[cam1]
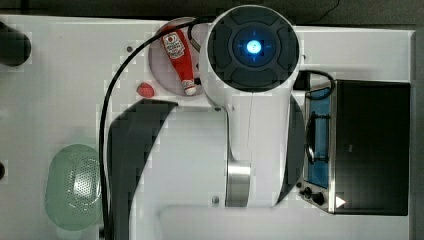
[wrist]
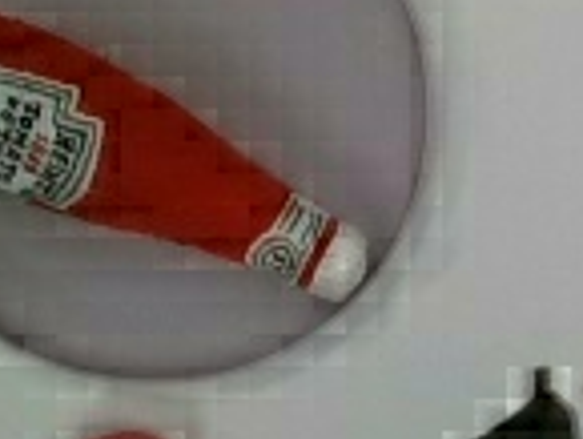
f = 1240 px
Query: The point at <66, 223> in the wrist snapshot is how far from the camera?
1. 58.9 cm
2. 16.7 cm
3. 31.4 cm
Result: 1. 58.9 cm
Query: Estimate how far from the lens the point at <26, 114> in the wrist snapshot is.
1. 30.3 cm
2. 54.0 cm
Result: 2. 54.0 cm
